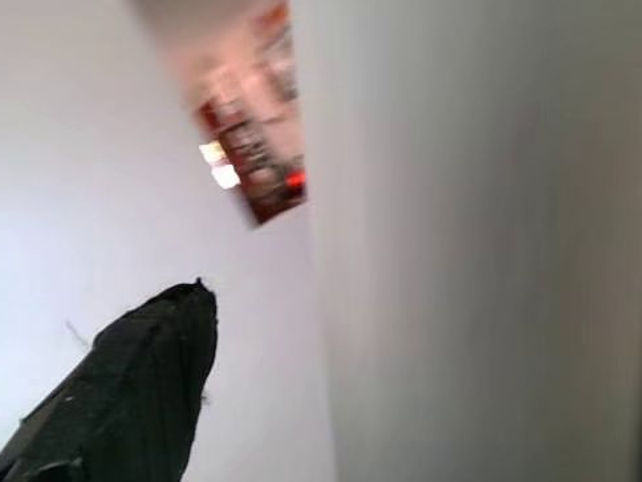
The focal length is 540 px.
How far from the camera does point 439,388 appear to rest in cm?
6.3

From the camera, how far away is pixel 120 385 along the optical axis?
0.226 ft

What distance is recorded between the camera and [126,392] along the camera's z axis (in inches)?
2.71

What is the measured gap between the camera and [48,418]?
66 millimetres

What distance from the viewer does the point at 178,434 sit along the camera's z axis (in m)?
0.081

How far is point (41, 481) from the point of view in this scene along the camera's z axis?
0.060 meters

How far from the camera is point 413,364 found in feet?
0.210

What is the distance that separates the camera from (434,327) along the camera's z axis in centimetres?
6.2
